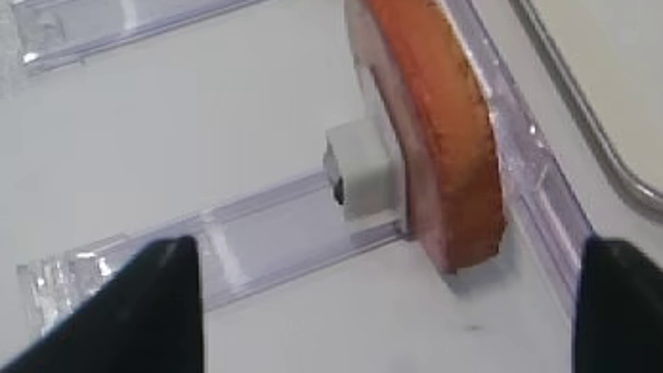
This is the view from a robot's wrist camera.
**Question:** Compute the distance between the fingertips and the slice at (404, 41).
**Answer:** 5.4 inches

